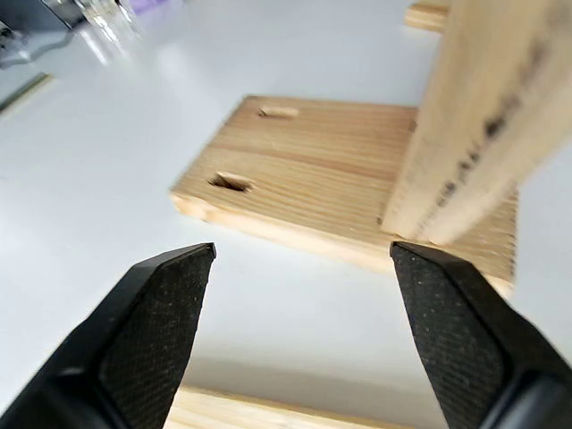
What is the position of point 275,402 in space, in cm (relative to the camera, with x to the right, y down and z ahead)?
(-1.0, 9.1, 14.5)

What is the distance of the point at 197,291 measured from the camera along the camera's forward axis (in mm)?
88

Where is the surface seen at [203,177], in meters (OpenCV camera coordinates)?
(-0.079, -0.048, 0.236)

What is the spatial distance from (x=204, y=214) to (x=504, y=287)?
8.45 inches

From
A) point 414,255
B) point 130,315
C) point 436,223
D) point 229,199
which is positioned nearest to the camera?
point 130,315

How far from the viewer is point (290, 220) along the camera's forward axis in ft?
0.626

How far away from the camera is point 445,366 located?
2.59 inches

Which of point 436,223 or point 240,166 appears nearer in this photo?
point 436,223

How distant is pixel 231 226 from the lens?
0.746 feet

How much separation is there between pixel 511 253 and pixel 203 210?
21.4cm

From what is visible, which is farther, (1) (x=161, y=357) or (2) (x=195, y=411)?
(2) (x=195, y=411)

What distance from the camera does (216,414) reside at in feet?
0.480

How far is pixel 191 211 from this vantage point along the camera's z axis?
242 millimetres

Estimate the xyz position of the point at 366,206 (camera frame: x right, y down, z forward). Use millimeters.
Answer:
(50, -18, 184)

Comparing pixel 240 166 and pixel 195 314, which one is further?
pixel 240 166

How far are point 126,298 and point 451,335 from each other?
75 millimetres

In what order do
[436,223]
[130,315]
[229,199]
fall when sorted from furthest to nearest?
1. [229,199]
2. [436,223]
3. [130,315]

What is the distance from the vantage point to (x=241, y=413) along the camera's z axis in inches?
5.62

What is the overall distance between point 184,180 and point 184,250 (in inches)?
6.82

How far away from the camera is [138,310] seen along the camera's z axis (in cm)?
5.9

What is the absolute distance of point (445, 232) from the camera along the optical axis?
0.143m

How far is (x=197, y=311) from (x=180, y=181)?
0.596ft

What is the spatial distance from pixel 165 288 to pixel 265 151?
192 mm
